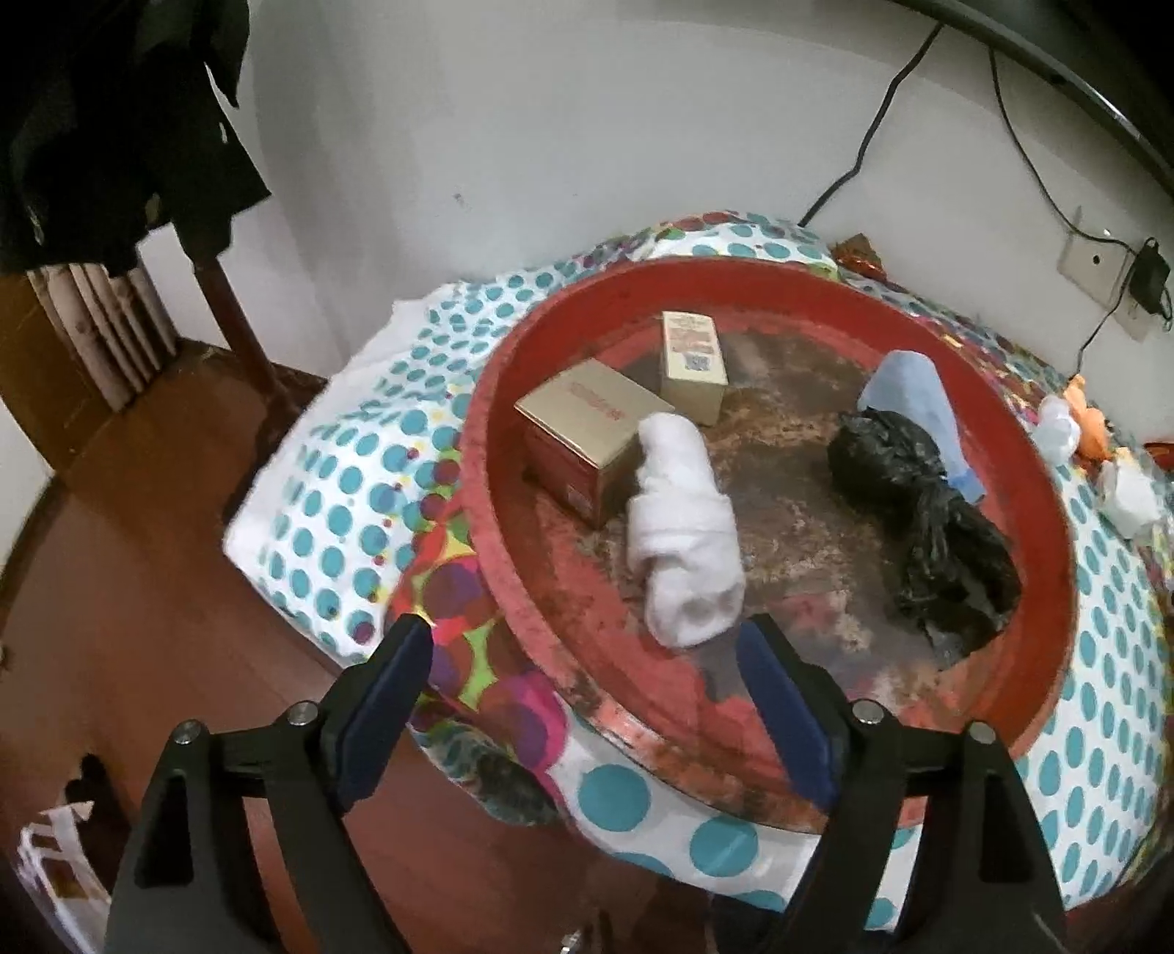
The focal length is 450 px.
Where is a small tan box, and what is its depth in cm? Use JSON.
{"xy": [580, 422], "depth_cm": 16.2}
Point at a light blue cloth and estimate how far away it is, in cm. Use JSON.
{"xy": [907, 385], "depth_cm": 19.1}
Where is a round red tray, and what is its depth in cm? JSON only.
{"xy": [805, 339], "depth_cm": 27.4}
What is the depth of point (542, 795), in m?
0.511
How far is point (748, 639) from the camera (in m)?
0.104
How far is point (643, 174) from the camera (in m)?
0.403
